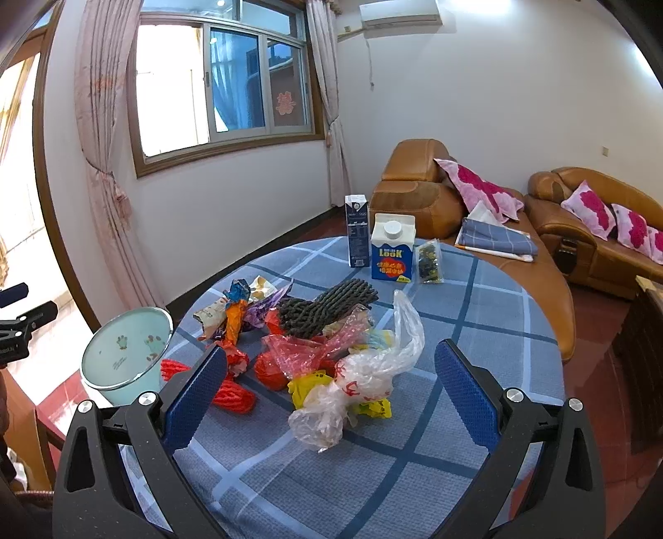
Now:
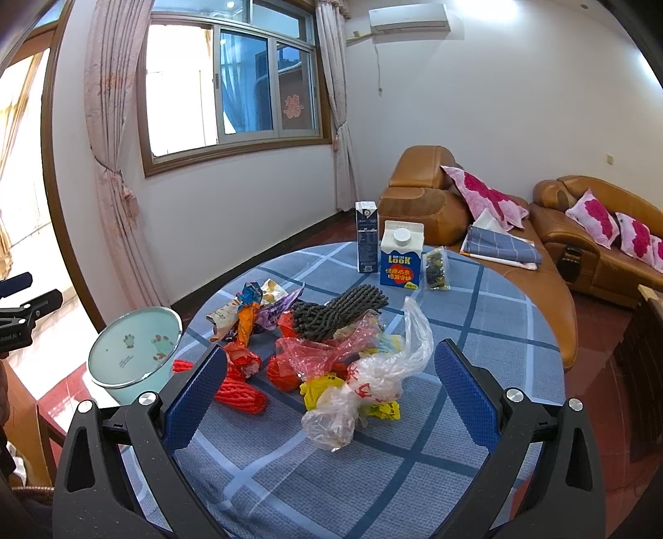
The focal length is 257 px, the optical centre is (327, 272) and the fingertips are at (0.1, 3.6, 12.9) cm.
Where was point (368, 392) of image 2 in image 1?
[356, 390]
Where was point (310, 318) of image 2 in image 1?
[296, 314]
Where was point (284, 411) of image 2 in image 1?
[273, 410]
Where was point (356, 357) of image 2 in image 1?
[345, 354]
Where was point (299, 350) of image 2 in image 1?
[285, 348]
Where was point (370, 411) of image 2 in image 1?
[360, 410]
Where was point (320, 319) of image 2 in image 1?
[307, 315]
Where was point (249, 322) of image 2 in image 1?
[237, 320]
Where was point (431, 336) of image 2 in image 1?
[422, 331]
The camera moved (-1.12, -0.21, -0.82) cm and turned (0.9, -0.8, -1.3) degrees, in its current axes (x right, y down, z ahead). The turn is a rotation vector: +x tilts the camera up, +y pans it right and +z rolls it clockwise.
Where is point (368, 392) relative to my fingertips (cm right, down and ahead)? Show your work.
Same point in image 1: (356, 390)
Lens distortion: too large to triangulate
Depth by eye ≈ 20.3 cm
Right of the camera ≈ 3.5 cm
Down from the camera ≈ 10.4 cm
Offset = (right, down, depth) - fingertips = (3.5, 10.4, 20.3) - (0.1, 3.6, 12.9) = (3.4, 6.8, 7.4) cm
Would closing now pinch that exact spot? no
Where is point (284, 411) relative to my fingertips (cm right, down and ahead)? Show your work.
Same point in image 1: (273, 410)
Lens distortion: too large to triangulate
Depth by eye ≈ 24.8 cm
Right of the camera ≈ -4.8 cm
Down from the camera ≈ 15.2 cm
Offset = (right, down, depth) - fingertips = (-4.8, 15.2, 24.8) - (0.1, 3.6, 12.9) = (-4.9, 11.6, 11.9) cm
Would closing now pinch that exact spot? no
